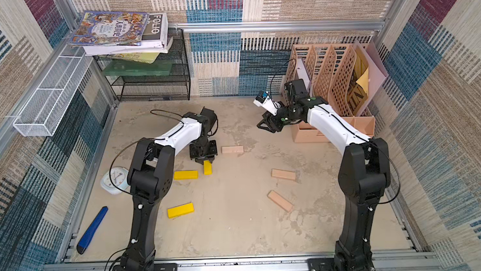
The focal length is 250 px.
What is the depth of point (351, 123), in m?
1.038
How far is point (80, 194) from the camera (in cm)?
97.3
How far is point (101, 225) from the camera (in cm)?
85.3
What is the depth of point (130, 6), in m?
0.897
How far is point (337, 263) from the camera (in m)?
0.683
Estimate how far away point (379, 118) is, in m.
1.047
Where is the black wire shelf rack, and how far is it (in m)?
(130, 77), 1.162 m
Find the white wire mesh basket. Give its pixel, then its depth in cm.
(42, 111), 72.5 cm
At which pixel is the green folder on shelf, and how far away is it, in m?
(111, 67), 1.014 m
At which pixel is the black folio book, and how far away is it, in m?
(155, 40), 0.820 m
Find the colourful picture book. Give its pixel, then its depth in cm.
(98, 28), 83.0 cm
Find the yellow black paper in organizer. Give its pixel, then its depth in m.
(357, 92), 1.008 m
